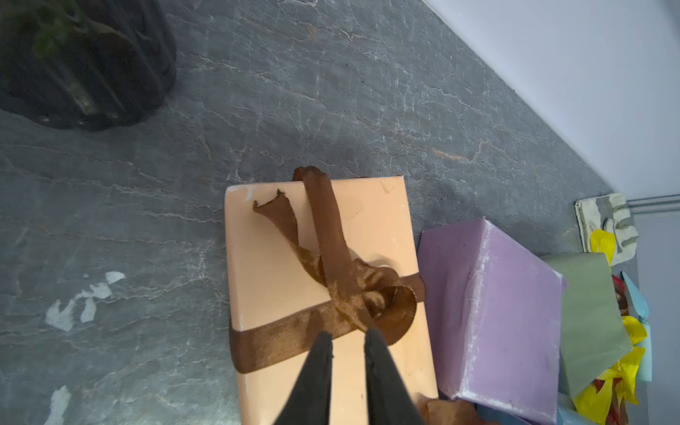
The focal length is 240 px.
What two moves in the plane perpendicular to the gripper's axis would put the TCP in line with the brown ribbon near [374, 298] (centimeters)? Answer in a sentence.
The alignment correction needed for the brown ribbon near [374, 298] in the gripper's own frame is 2.0 centimeters right and 3.0 centimeters down.
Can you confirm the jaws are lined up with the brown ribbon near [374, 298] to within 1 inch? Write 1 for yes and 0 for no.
0
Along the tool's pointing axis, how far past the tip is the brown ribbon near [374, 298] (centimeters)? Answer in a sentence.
Depth-wise, along the approach, the brown ribbon near [374, 298] lies in front of the fingers by 5.1 centimeters.
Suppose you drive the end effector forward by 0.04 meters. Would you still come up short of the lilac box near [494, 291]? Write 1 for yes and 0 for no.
1
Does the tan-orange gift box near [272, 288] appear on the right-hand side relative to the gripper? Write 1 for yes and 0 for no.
0
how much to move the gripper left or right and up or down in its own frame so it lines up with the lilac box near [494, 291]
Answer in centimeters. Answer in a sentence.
To center the lilac box near [494, 291] on the tool axis, the gripper moves 12.4 centimeters right and 5.6 centimeters down.
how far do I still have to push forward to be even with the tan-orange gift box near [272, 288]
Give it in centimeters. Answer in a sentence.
Along where the gripper points, the separation between its tips and the tan-orange gift box near [272, 288] is 3.7 centimeters.
